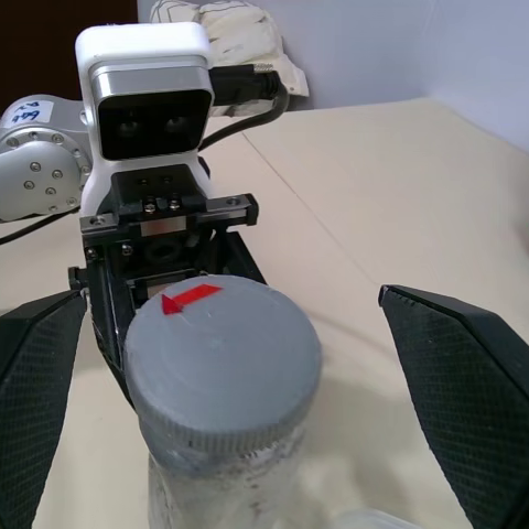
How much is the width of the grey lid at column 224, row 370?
44 mm
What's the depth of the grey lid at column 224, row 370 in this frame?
95 mm
